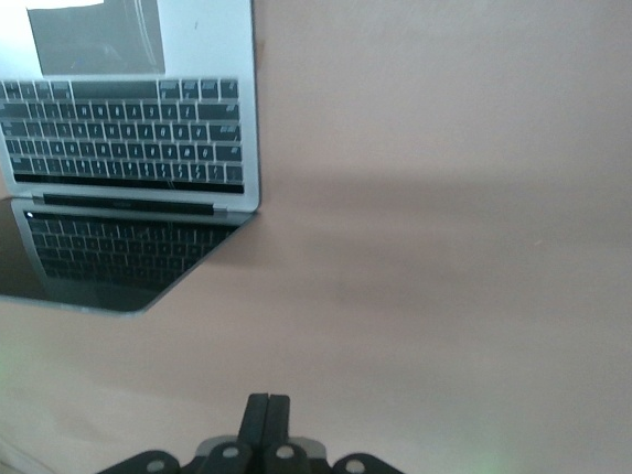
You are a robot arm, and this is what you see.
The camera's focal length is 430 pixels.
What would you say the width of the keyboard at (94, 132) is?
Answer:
10.0 cm
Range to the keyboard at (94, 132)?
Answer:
42.6 cm
